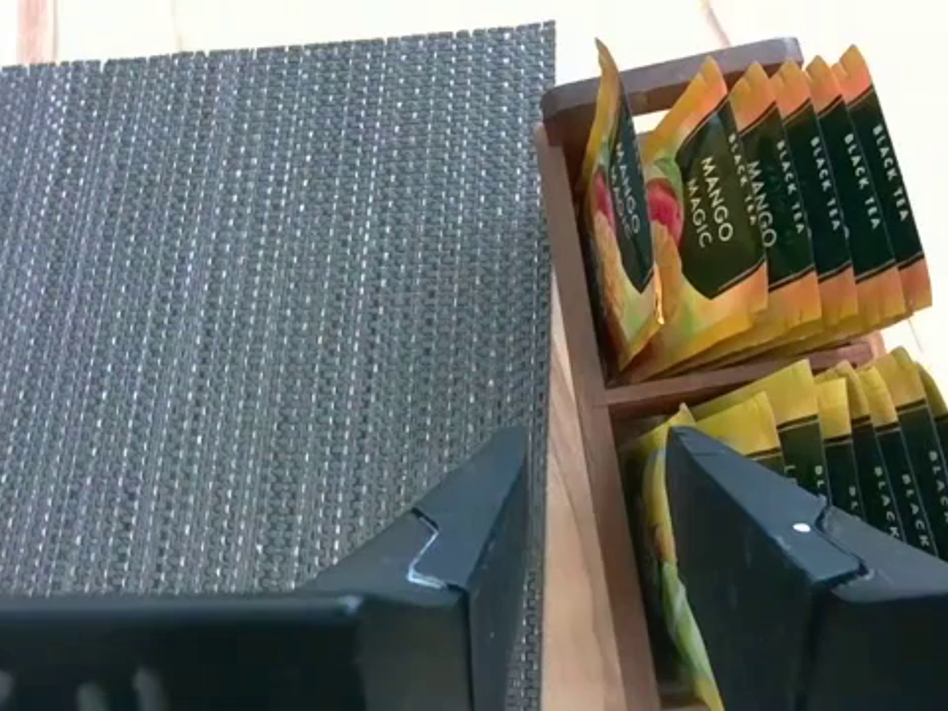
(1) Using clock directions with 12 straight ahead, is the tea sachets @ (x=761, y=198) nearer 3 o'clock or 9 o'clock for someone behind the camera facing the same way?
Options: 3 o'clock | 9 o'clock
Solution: 3 o'clock
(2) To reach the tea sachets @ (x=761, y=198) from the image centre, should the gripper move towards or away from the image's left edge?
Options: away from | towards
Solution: away from
